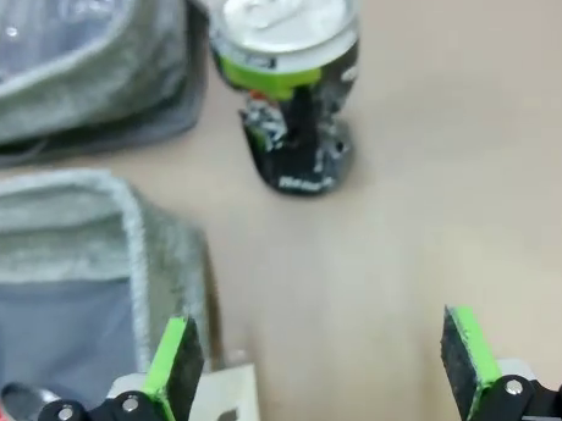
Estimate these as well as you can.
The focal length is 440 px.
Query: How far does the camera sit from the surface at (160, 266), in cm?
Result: 18.6 cm
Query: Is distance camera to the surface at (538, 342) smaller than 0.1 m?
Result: No
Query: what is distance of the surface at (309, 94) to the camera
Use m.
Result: 0.166 m
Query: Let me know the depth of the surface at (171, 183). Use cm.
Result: 27.1 cm
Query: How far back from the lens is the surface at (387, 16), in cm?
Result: 28.3 cm
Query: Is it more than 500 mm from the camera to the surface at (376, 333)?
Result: No
